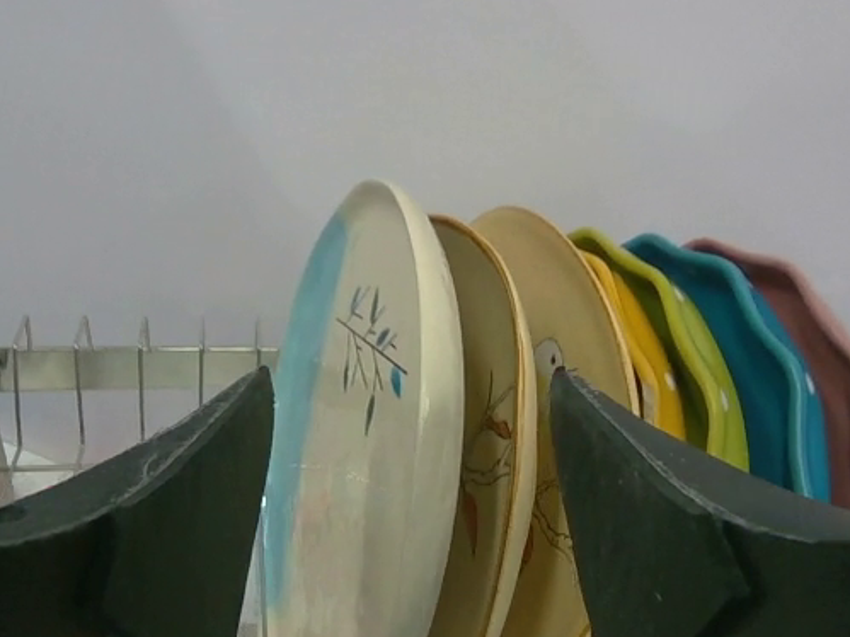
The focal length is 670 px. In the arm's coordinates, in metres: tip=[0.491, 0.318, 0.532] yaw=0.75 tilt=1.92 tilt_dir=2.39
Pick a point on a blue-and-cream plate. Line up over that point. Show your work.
Blue-and-cream plate: at (363, 465)
Where the gripper would land: (363, 614)
Offset right in the picture ≈ -0.005 m
Offset up in the picture ≈ 0.048 m
Picture right, in the arm's axes = (cos(yaw), sin(yaw)) = (cos(0.75), sin(0.75)) = (0.732, 0.682)
Picture up, in the arm's axes = (-sin(yaw), cos(yaw)) = (-0.682, 0.732)
Move = offset right × picture right + offset up × picture up = -0.005 × (0.732, 0.682) + 0.048 × (-0.682, 0.732) = (-0.036, 0.032) m
Target = tip + move = (0.491, 0.318) + (-0.036, 0.032) = (0.455, 0.350) m
Distance to move = √((-0.036)² + 0.032²) = 0.048 m
Lined up to begin with (within 0.02 m)? 0.048 ≥ 0.02, so no
